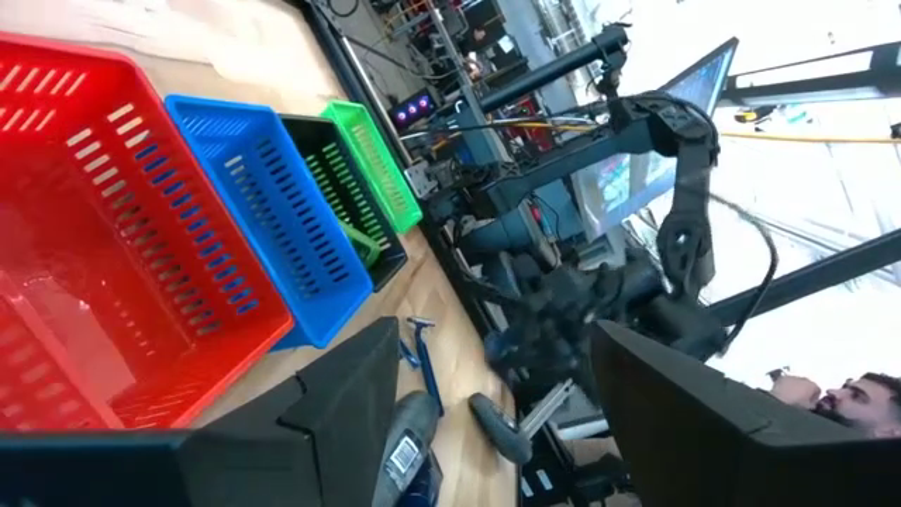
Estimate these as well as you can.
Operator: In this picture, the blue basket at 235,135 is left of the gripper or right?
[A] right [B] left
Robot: B
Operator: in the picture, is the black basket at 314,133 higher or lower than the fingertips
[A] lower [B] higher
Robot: B
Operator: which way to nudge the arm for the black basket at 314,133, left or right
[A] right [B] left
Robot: B
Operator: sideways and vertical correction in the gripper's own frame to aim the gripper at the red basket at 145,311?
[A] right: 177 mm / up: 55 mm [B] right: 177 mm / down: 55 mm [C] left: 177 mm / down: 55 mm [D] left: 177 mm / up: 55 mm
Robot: C
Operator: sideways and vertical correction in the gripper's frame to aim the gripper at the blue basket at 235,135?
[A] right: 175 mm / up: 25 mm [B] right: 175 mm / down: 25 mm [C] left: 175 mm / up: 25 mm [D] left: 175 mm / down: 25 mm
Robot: C
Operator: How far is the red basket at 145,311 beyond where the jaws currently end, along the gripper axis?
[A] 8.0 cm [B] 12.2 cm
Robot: B
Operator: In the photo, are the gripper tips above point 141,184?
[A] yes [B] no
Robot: B
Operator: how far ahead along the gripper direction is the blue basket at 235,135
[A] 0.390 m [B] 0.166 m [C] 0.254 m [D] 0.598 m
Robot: C
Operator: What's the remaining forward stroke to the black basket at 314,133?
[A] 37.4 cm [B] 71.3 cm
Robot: A
